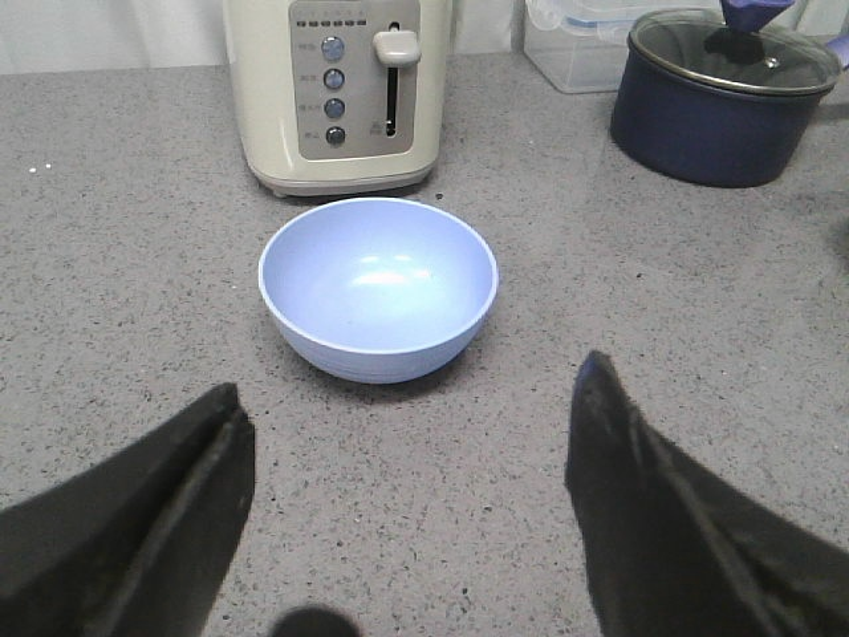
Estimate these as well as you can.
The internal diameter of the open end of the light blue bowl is 13 cm.
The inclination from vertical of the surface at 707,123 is 4 degrees.
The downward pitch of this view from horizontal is 45 degrees.
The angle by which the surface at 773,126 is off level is 85 degrees.
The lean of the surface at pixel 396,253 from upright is 37 degrees.
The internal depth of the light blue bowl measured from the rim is 5 cm.
